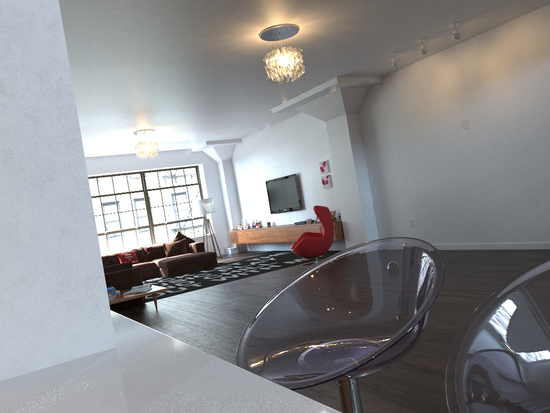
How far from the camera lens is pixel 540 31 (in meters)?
5.88

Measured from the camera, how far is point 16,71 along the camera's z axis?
1.14 m

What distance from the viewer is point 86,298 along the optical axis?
118 cm

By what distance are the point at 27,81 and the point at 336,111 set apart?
7806 millimetres

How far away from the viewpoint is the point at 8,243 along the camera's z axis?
3.62ft

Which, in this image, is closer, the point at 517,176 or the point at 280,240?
the point at 517,176

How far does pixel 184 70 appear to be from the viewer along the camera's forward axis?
5970mm

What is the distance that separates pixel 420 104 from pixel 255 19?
3.76 metres

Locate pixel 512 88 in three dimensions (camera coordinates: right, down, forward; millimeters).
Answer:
(3122, -1552, 6272)

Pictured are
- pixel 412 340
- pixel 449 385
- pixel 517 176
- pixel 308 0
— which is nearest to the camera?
pixel 449 385

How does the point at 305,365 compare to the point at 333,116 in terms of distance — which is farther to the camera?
the point at 333,116

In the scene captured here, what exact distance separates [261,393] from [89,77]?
5670 mm

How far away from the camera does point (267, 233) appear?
441 inches

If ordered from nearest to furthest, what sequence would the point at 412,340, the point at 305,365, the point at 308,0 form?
the point at 412,340
the point at 305,365
the point at 308,0

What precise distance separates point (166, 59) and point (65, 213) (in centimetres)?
469

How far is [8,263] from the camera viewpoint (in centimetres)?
110

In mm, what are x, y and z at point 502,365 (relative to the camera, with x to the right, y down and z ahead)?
(357, 249, 747)

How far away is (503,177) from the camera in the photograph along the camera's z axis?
6548mm

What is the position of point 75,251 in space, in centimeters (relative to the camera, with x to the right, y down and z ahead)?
(-49, 11, 118)

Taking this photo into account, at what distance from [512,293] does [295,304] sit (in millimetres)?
624

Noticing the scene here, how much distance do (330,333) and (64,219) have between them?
0.73 metres

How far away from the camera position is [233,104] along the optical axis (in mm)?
8327

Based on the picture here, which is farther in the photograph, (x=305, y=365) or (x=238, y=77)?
(x=238, y=77)
